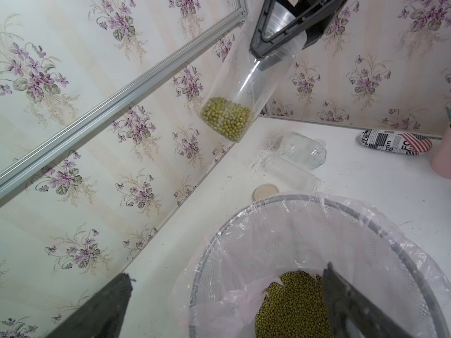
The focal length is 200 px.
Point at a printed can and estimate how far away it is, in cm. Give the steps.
Position in the image: (395, 143)
Edges: (394, 152), (397, 131)
Apparent span = √((397 − 394)² + (152 − 131)²) = 21 px
Actual span ≈ 5.9 cm
Depth = focal length × actual span / apparent span = 200 × 5.9 / 21 = 56.2 cm
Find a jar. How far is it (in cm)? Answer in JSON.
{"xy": [242, 89], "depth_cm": 21.1}
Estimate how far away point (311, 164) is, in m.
0.633
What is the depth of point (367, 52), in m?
0.609
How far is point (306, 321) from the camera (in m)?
0.356
